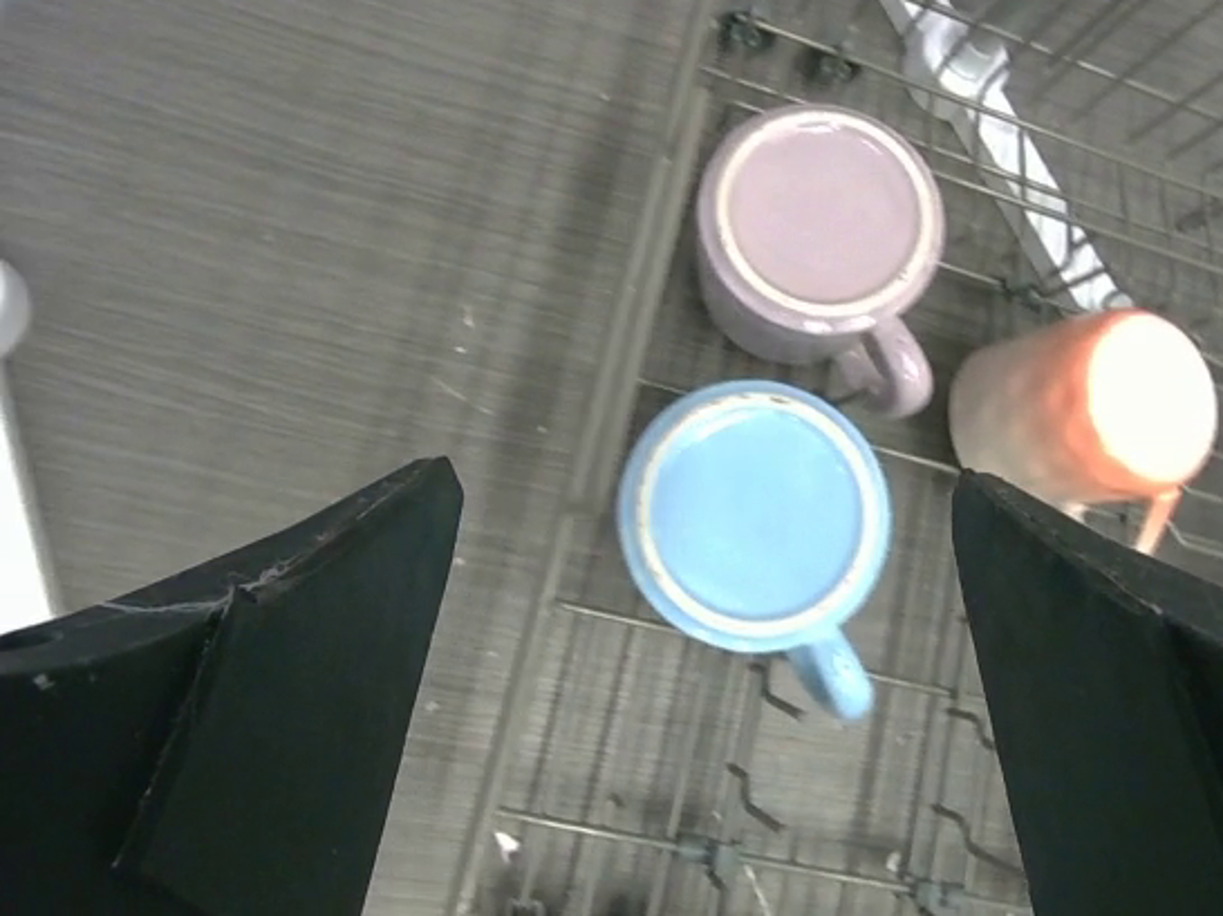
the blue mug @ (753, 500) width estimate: 10 centimeters
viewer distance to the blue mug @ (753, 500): 33 centimeters
